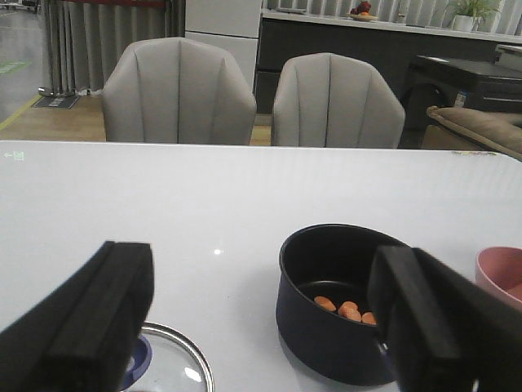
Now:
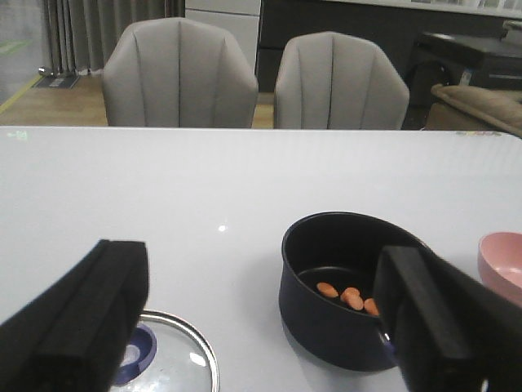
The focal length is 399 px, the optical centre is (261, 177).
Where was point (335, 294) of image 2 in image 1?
[333, 308]
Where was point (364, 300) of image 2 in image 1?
[362, 314]
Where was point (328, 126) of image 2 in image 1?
[325, 145]
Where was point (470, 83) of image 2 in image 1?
[464, 105]
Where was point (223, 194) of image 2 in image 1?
[220, 209]
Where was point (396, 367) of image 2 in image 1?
[395, 382]
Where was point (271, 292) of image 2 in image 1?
[268, 305]
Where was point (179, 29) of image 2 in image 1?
[179, 49]
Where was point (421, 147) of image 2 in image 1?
[417, 165]
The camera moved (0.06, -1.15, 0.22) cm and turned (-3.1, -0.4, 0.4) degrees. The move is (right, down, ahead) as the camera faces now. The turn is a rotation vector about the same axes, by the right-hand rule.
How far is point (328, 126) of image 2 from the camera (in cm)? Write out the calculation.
In image 1: (325, 145)
Lens distortion: small
Without the rotation = (325, 145) rotated by (3.1, 0.4, -0.4) degrees = (328, 123)
Disparity in y = 123 - 126 = -3 px, too small to triangulate
Depth by eye ≈ 140.0 cm
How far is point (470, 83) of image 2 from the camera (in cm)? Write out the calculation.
In image 1: (464, 105)
Lens distortion: small
Without the rotation = (464, 105) rotated by (3.1, 0.4, -0.4) degrees = (469, 81)
Disparity in y = 81 - 83 = -2 px, too small to triangulate
Depth by eye ≈ 172.6 cm
